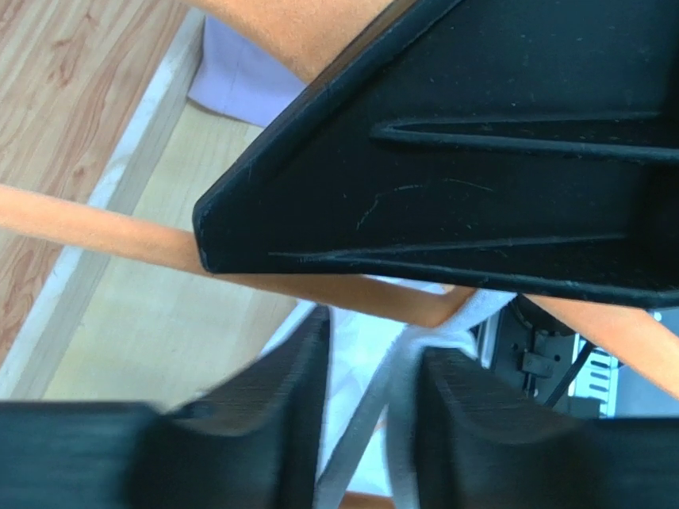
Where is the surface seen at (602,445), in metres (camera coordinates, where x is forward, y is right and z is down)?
(0.032, 0.017, 0.012)

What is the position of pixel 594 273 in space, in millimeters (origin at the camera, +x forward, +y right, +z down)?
(79, 40, 3)

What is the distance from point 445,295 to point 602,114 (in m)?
0.046

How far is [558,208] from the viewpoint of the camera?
0.265 ft

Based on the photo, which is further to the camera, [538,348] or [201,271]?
[538,348]

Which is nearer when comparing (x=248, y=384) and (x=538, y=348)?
(x=248, y=384)

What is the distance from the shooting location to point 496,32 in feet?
0.223

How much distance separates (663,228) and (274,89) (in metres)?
0.459

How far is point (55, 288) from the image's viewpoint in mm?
395

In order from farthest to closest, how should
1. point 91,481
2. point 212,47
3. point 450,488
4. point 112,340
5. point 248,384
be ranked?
point 212,47 → point 112,340 → point 248,384 → point 450,488 → point 91,481

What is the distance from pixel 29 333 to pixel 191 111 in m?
0.238

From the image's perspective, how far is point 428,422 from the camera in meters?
0.091

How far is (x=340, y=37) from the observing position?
2.98 inches

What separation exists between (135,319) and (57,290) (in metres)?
0.066

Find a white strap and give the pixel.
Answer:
(399, 376)

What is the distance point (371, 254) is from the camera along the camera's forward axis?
0.278 feet

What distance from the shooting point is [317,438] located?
10.9cm

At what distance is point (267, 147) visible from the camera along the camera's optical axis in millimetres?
77
